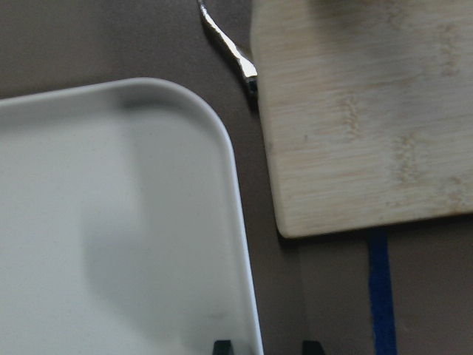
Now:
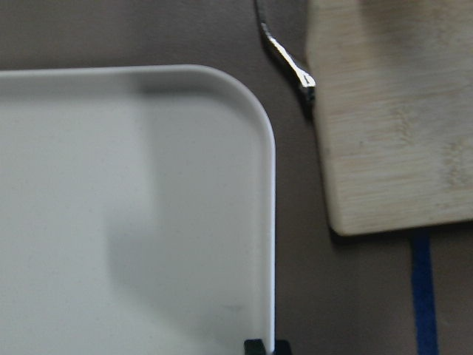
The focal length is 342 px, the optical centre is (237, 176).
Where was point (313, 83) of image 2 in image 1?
[255, 73]
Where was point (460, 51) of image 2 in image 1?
[412, 37]
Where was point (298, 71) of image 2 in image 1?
[241, 59]
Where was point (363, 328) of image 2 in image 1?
[316, 334]
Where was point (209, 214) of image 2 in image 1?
[150, 214]
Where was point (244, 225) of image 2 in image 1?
[187, 225]
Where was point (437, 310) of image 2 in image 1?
[394, 316]
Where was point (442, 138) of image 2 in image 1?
[393, 132]
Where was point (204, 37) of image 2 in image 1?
[142, 22]
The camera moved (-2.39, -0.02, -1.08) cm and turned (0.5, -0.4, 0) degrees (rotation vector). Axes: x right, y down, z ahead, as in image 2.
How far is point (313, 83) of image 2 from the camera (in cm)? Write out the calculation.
Same point in image 1: (255, 73)
Lens distortion: small
With the camera's turn undone = (255, 73) rotated by (-0.5, 0.4, 0) degrees = (257, 76)
Parallax in x = 257 - 313 = -56 px
Pixels from centre = 257 - 237 = 20 px
Depth = (focal length · move right - pixels from centre · move ahead) / parallax = (342 · (-2.39) - 20 · (-1.08)) / (-56) = (-817.38 - (-21.6)) / (-56) = -795.78 / (-56) = 14.2 cm
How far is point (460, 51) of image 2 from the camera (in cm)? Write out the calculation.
Same point in image 1: (412, 37)
Lens distortion: small
With the camera's turn undone = (412, 37) rotated by (-0.5, 0.4, 0) degrees = (414, 40)
Parallax in x = 414 - 460 = -46 px
Pixels from centre = 414 - 237 = 177 px
Depth = (focal length · move right - pixels from centre · move ahead) / parallax = (342 · (-2.39) - 177 · (-1.08)) / (-46) = (-817.38 - (-191.16)) / (-46) = -626.22 / (-46) = 13.6 cm
